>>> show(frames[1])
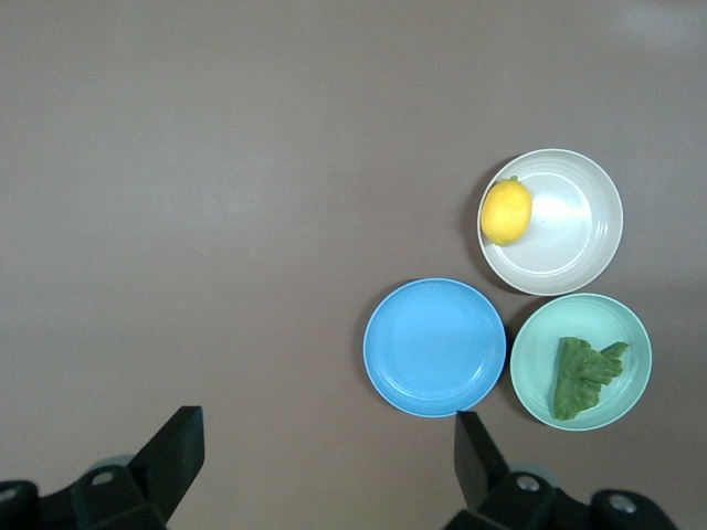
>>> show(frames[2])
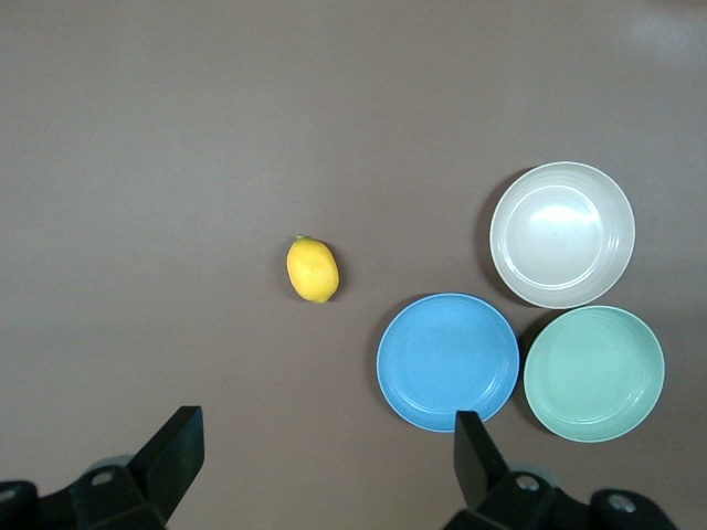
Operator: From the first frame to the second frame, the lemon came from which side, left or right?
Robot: right
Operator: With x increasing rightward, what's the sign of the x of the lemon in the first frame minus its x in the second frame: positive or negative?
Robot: positive
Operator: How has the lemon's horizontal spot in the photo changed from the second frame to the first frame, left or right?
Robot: right
